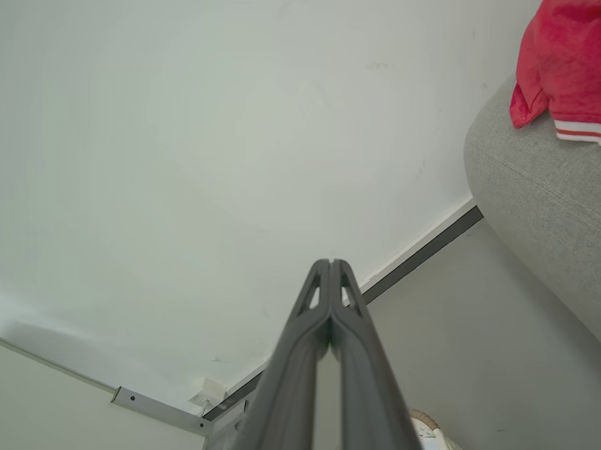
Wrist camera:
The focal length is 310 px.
> How far back from the lens is the point at 558,275? (in mm) A rough figure will do. Answer in JSON.
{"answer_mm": 251}
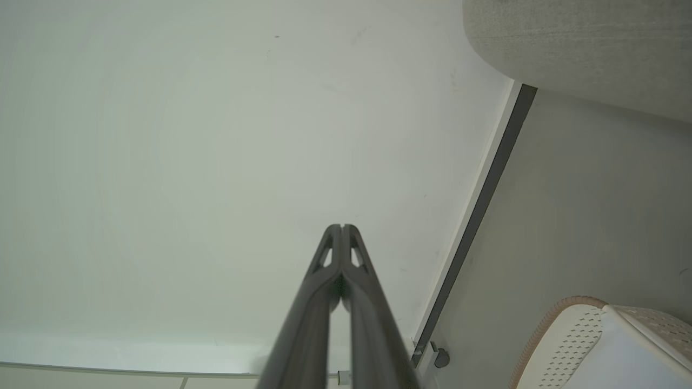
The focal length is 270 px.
> How far back from the lens is the point at 80,259? (in mm) A rough figure will do. Answer in JSON.
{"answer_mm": 738}
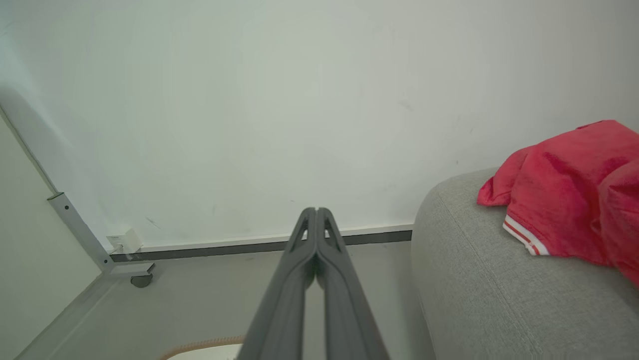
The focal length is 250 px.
> How far back from the lens is the point at 392,260? (in mm) A rough figure will do. Answer in JSON.
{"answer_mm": 732}
